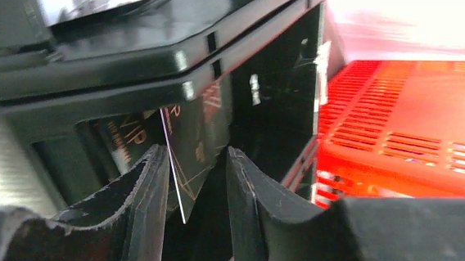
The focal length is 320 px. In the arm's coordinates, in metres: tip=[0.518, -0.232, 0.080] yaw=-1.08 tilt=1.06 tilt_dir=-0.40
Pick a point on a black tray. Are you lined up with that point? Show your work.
Black tray: pixel (146, 55)
Going straight down, the gripper lands at: (148, 139)
Offset right in the image ~ -0.040 m
Offset up in the image ~ 0.050 m
Image right, in the arm's axes = (cos(yaw), sin(yaw)) = (cos(-1.08), sin(-1.08)) = (0.471, -0.882)
Image up, in the arm's axes = (-sin(yaw), cos(yaw)) = (0.882, 0.471)
Move = offset right * image right + offset up * image up = -0.040 * (0.471, -0.882) + 0.050 * (0.882, 0.471) = (0.025, 0.059) m
Target = tip + move = (0.518, -0.232) + (0.025, 0.059) = (0.543, -0.173) m
Length of the move = sqrt(0.025**2 + 0.059**2) = 0.064 m
Lined up (within 0.02 m)? 0.064 >= 0.02, so no
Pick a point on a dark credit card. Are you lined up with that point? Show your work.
Dark credit card: pixel (195, 137)
Going straight down, the gripper lands at: (148, 139)
Offset right in the image ~ 0.037 m
Offset up in the image ~ -0.010 m
Image right, in the arm's axes = (cos(yaw), sin(yaw)) = (cos(-1.08), sin(-1.08)) = (0.471, -0.882)
Image up, in the arm's axes = (-sin(yaw), cos(yaw)) = (0.882, 0.471)
Move = offset right * image right + offset up * image up = 0.037 * (0.471, -0.882) + (-0.010) * (0.882, 0.471) = (0.009, -0.037) m
Target = tip + move = (0.518, -0.232) + (0.009, -0.037) = (0.527, -0.269) m
Length of the move = sqrt(0.009**2 + (-0.037)**2) = 0.038 m
Lined up (within 0.02 m)? 0.038 >= 0.02, so no
